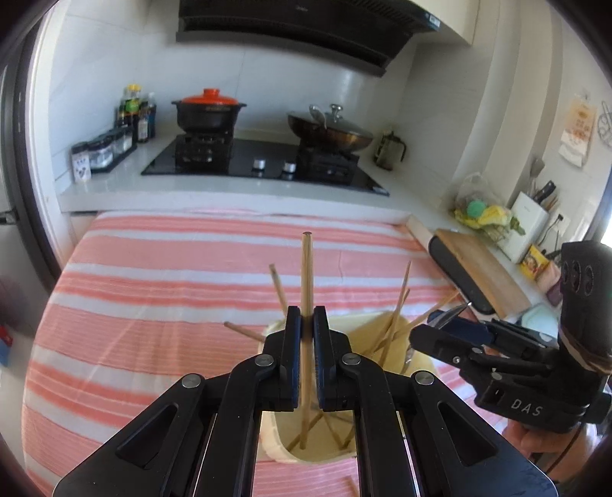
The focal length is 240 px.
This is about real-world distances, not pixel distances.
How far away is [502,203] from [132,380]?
3.592ft

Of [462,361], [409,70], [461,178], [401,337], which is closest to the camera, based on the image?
[462,361]

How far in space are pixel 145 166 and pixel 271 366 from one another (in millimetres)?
698

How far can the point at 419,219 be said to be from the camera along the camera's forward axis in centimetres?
64.7

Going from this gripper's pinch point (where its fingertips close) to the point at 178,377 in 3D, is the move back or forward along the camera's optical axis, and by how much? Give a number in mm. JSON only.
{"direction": "forward", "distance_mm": 99}

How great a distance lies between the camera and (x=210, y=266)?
38.9 cm

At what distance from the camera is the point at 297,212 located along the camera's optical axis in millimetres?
578

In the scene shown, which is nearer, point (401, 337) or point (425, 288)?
point (401, 337)

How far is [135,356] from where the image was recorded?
229 mm

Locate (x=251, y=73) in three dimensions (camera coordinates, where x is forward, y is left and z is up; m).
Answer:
(0.756, 0.217, 0.744)

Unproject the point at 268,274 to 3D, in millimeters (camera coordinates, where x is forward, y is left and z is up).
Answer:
(409, 62, -37)

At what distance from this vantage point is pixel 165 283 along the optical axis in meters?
0.334

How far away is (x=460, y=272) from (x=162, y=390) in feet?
2.055

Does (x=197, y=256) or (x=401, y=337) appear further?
(x=197, y=256)

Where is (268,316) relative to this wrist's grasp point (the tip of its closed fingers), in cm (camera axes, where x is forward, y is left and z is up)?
(21.2, 5.3, -6.0)

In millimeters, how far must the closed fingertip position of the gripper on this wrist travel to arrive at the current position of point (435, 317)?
112

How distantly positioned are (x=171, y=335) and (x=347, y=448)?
26.6 centimetres

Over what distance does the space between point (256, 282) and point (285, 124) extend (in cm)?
83.5

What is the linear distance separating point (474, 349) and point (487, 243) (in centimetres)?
81.1

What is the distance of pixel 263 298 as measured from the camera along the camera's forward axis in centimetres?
36.5

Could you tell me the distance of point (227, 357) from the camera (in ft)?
0.898

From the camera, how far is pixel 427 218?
2.196ft

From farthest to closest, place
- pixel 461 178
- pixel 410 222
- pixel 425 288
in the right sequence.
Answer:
pixel 461 178, pixel 410 222, pixel 425 288

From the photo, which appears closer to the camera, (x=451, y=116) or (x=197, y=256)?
(x=197, y=256)

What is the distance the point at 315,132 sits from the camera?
650 millimetres

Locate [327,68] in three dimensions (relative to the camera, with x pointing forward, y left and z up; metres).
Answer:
(0.799, -0.103, 0.811)

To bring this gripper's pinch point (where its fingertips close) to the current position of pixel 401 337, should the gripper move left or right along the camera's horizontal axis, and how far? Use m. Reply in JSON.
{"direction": "right", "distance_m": 0.102}
